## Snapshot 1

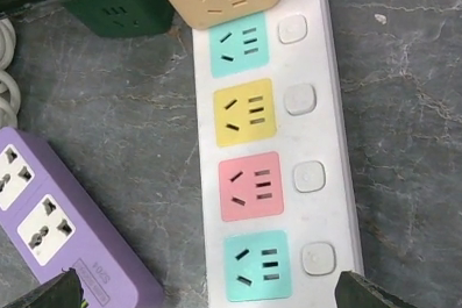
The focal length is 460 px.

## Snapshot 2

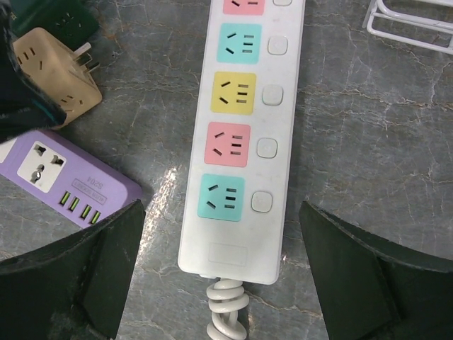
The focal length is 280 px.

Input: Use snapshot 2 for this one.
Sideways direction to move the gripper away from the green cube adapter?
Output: right
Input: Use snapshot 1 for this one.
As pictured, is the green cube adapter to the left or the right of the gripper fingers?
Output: left
